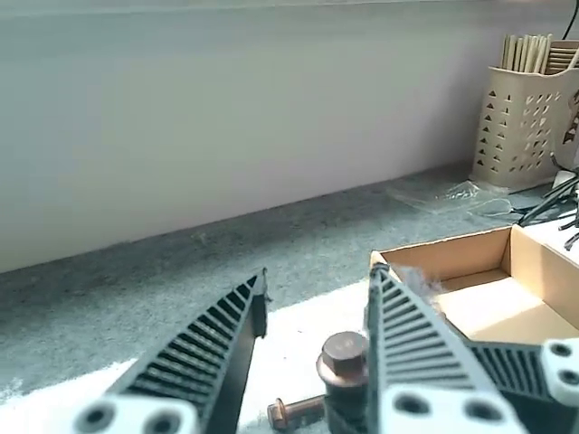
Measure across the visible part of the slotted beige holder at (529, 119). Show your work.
Real span ≈ 15.6 cm
Edge pixels: (522, 189), (529, 73)
Span in the image = √((529 - 522)² + (189 - 73)²) = 116 px
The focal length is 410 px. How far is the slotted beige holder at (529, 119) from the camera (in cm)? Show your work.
Distance from the camera = focal length · real span / span in the image = 410 · 15.6 / 116 = 55.1 cm
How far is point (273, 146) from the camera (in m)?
0.505
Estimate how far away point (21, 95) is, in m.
0.372
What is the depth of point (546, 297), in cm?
36.6
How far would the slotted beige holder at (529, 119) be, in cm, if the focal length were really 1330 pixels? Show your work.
Distance from the camera = focal length · real span / span in the image = 1330 · 15.6 / 116 = 178.9 cm
